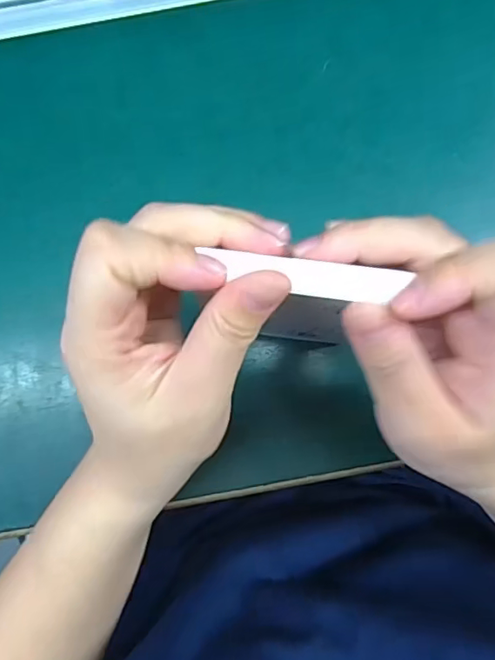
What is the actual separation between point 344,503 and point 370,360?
18.3 centimetres

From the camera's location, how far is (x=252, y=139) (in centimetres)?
32.5

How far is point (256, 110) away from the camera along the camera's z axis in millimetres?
326

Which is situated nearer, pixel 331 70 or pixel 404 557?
pixel 404 557

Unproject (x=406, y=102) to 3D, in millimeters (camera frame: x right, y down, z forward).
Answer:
(97, -140, 329)

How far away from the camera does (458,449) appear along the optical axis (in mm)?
202

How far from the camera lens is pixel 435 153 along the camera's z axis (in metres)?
0.326

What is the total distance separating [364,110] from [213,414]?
0.760 feet

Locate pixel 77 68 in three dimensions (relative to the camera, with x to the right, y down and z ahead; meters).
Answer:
(-0.107, -0.166, 0.326)

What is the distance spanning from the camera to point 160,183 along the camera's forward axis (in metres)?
0.318

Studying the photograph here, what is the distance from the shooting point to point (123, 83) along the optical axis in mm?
326

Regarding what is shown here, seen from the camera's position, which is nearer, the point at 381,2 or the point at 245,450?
the point at 245,450

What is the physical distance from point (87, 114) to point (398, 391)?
256 mm

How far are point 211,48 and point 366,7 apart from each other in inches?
4.01

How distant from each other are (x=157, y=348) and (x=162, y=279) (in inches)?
1.24

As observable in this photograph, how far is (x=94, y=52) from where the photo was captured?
1.072 feet

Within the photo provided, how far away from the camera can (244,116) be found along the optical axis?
1.069 ft

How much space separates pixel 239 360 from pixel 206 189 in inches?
6.54

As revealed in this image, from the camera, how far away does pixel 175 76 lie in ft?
1.075

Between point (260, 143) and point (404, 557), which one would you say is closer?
point (404, 557)

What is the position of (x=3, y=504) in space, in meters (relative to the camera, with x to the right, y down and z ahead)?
(-0.140, 0.100, 0.301)
